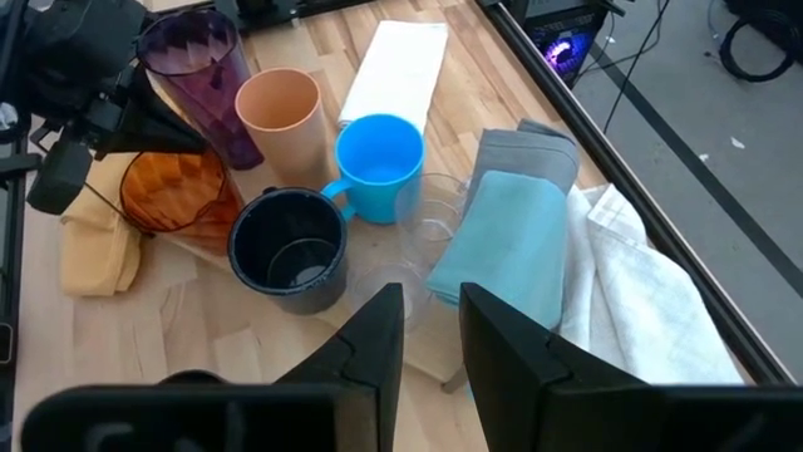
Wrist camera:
Relative to my gripper, is the blue mug at (x=380, y=142) on the left or the right? Use a full sentence.
The lateral correction needed for the blue mug at (x=380, y=142) is to the left.
how to center the jaws on the purple cup at (x=191, y=55)? left or right, up or down, how much
Use a full sentence.
The gripper is lined up with the purple cup at (x=191, y=55) once it moves 0.212 m to the left and 0.075 m up.
Is the black cup at (x=289, y=231) less than 0.18 m from the gripper's fingertips?
no
What is the depth gap between the gripper fingertips and the purple cup at (x=191, y=55), along the approach direction only? Use a full sentence.
Looking down the gripper's axis, the fingertips are behind the purple cup at (x=191, y=55) by 0.327 m.
